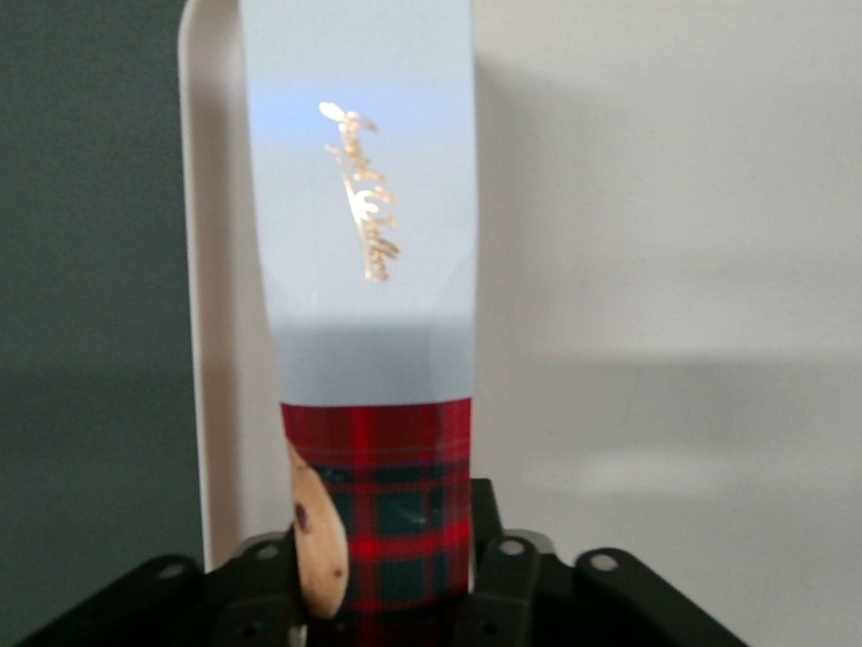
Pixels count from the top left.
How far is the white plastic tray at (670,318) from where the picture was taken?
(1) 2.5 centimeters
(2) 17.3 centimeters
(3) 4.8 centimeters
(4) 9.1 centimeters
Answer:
2
